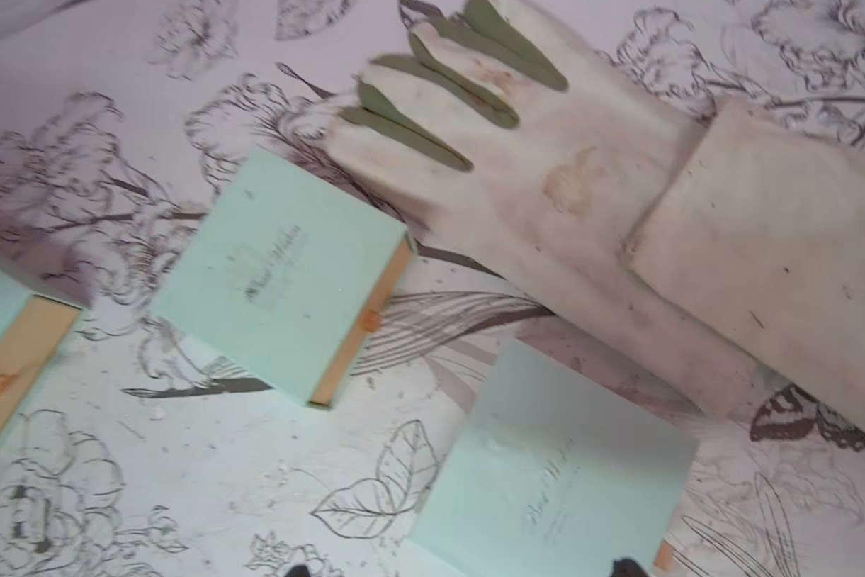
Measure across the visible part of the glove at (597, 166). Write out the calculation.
Real size ≈ 12.8 cm
Endpoints: (518, 285), (647, 93)
Size in pixels = √((647 - 518)² + (285 - 93)²) = 231 px
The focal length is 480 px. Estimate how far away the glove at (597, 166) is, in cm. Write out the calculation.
Distance = focal length · real size / size in pixels = 480 · 12.8 / 231 = 26.6 cm
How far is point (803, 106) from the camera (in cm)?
27.4
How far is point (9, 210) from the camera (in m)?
0.28
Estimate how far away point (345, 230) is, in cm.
22.7
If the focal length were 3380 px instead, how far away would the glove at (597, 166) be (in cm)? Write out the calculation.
Distance = focal length · real size / size in pixels = 3380 · 12.8 / 231 = 187.3 cm
